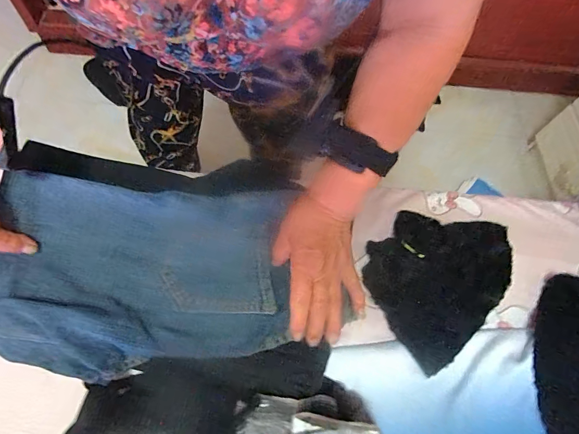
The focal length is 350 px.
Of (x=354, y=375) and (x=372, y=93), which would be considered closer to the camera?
(x=372, y=93)

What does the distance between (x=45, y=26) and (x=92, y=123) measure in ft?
1.142

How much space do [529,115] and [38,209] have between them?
1475 millimetres

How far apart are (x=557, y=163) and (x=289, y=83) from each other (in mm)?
997

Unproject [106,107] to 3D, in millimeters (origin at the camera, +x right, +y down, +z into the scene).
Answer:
(-644, -384, 1205)

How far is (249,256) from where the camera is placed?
1.452 feet

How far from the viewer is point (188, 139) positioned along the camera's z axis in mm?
665

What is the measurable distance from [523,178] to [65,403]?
1.322m

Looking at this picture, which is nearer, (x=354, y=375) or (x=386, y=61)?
(x=386, y=61)

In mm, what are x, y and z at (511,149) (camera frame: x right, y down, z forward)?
(766, -236, 1258)

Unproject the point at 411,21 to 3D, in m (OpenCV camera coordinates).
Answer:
(0.103, -0.167, 0.306)

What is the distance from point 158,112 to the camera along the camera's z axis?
576 millimetres

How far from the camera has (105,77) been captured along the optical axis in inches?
47.14

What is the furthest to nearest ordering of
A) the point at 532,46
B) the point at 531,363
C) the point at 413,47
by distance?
the point at 532,46 → the point at 531,363 → the point at 413,47

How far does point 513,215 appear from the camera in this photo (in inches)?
23.23

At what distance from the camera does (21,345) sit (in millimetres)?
371

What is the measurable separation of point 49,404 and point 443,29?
0.598 meters

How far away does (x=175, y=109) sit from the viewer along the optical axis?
58.4cm

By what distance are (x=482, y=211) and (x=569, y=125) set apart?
782 millimetres

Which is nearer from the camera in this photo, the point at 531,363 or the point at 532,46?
the point at 531,363

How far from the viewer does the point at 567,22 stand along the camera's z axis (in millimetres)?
1135

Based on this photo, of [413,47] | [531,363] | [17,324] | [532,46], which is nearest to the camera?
[413,47]

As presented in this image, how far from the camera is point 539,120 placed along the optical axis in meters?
1.254
